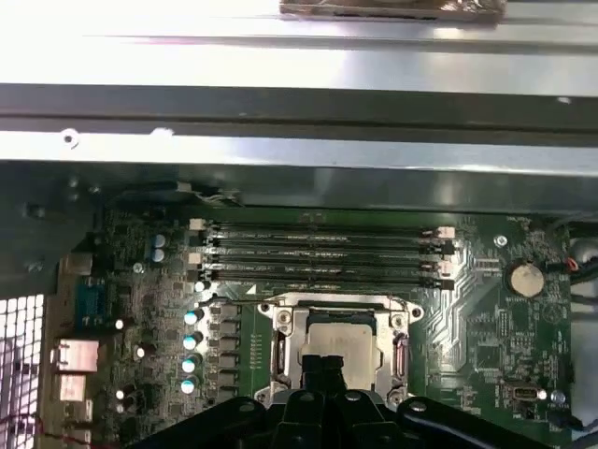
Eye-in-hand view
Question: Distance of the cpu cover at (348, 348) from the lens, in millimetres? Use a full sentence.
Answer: Looking through the camera, the cpu cover at (348, 348) is about 222mm away.

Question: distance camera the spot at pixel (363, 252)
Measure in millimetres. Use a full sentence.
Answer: The camera is separated from the spot at pixel (363, 252) by 232mm.

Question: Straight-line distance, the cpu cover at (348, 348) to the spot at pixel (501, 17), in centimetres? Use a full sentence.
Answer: distance from the cpu cover at (348, 348) to the spot at pixel (501, 17) is roughly 25.4cm

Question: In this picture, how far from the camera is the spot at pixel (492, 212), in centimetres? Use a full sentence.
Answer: The camera is separated from the spot at pixel (492, 212) by 23.0cm.

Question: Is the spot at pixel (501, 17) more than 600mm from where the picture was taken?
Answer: no

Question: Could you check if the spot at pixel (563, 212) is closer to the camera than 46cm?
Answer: yes

